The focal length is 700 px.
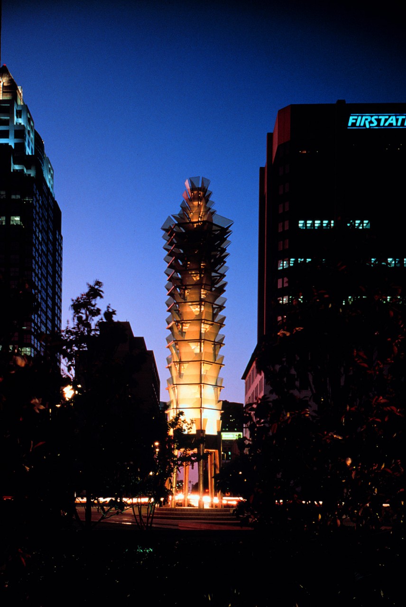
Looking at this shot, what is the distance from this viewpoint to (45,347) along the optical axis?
608 inches

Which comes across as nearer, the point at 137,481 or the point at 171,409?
the point at 137,481

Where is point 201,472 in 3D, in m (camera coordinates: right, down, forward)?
(-0.16, 16.59, 68.50)

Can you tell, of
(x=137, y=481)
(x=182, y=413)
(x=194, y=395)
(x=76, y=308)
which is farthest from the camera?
(x=194, y=395)

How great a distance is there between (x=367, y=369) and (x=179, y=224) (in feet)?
200

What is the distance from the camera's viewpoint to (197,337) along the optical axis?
240 feet

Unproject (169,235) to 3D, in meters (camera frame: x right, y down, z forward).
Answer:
(-3.64, -7.37, 76.12)

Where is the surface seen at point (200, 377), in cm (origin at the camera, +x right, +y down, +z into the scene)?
(-27, 762, 7169)

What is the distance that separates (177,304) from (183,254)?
536 centimetres

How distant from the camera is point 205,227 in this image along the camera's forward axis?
74.6 m

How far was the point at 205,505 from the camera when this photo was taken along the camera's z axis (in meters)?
70.1

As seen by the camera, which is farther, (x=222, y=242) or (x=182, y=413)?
(x=222, y=242)

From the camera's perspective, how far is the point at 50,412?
15.2 metres

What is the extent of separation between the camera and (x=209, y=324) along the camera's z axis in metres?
73.7

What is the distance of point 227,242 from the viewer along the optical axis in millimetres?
75188

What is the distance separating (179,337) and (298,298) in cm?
5716

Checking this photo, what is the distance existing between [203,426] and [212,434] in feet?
5.05

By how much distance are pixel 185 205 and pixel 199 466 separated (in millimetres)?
28319

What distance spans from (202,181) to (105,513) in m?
56.8

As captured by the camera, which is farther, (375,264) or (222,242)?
(222,242)

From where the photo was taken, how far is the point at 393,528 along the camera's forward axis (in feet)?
49.5

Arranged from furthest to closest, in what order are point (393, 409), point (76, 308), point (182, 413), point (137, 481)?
point (182, 413) > point (137, 481) > point (76, 308) > point (393, 409)

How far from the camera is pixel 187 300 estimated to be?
74.2 meters
